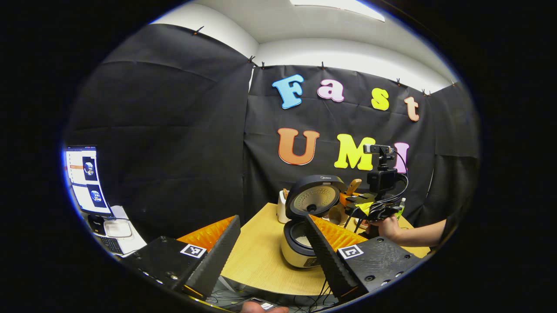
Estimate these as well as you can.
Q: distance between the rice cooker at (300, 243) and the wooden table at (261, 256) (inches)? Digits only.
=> 7.9
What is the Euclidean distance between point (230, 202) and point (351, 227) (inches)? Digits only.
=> 35.6
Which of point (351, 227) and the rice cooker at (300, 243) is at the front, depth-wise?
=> rice cooker at (300, 243)
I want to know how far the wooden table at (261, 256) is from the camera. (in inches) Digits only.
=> 16.8
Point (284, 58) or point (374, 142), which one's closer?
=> point (374, 142)
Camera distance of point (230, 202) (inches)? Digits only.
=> 40.2
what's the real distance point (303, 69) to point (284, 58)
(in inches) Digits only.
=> 14.7
